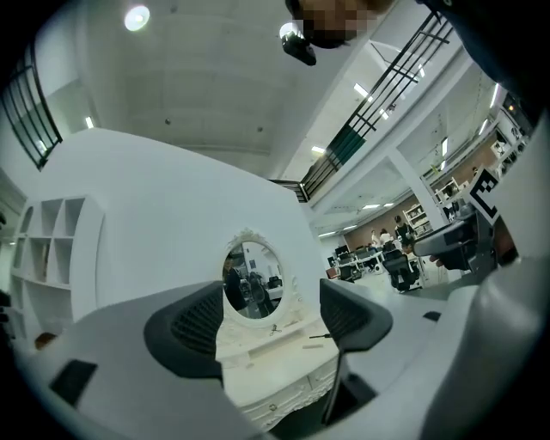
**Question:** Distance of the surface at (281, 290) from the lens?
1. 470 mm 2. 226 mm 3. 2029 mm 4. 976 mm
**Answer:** 4.

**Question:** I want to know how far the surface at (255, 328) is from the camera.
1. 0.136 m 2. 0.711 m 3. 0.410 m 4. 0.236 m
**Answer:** 2.

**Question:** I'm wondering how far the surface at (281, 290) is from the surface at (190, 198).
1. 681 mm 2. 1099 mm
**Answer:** 2.

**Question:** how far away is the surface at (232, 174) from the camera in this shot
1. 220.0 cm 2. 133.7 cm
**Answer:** 2.

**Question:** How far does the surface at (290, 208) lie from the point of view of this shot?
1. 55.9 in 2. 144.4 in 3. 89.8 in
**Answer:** 1.

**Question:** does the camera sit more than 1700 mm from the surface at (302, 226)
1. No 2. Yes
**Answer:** 1.

